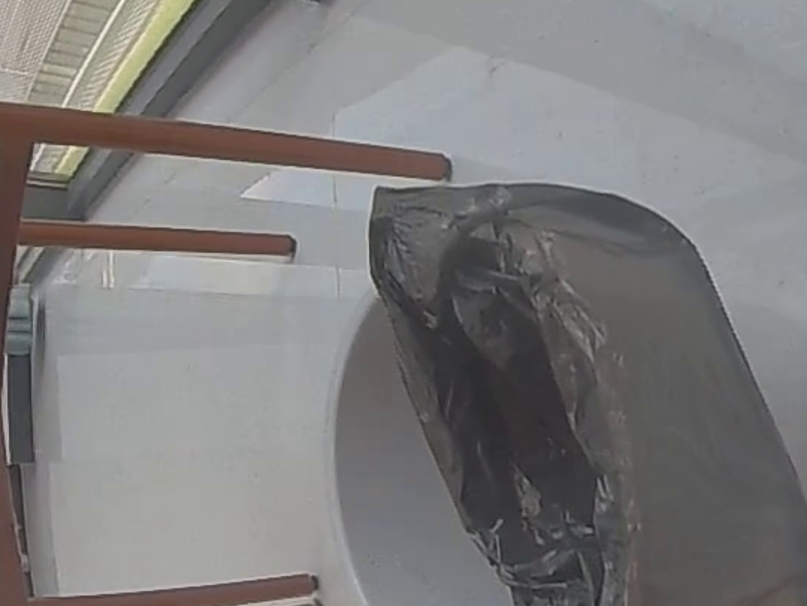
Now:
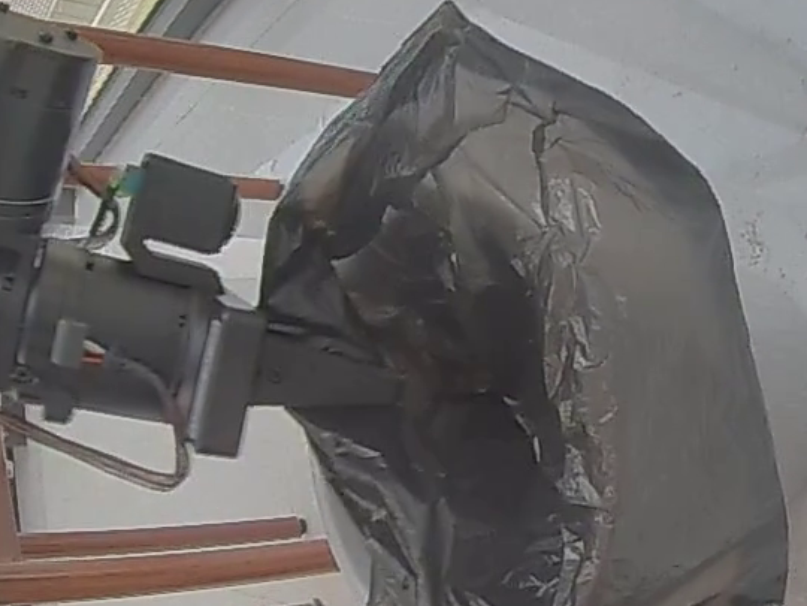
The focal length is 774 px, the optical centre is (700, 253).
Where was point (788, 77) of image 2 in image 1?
out of view
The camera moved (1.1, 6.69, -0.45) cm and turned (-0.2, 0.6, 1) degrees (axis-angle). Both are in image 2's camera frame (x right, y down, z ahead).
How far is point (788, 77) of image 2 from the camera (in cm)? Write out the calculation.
Same point in image 1: out of view, so can't triangulate
Depth by eye: about 51.7 cm
